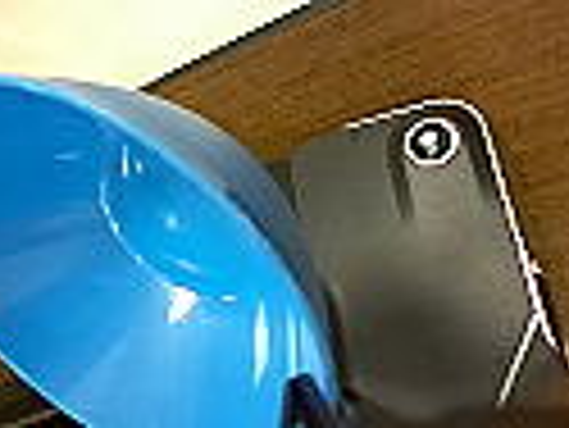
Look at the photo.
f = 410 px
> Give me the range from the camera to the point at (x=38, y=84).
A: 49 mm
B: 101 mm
B: 101 mm
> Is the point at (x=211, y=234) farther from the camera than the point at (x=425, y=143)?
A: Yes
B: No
B: No
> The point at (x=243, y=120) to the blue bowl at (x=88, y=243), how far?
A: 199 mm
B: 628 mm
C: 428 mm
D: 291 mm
B: 628 mm
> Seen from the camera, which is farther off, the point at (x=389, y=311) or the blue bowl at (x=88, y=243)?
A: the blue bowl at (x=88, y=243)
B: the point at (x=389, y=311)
B: the point at (x=389, y=311)
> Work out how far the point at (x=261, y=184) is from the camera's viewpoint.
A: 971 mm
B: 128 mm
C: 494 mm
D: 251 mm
B: 128 mm
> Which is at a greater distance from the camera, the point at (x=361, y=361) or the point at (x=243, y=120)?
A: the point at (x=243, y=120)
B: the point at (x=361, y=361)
A: the point at (x=243, y=120)
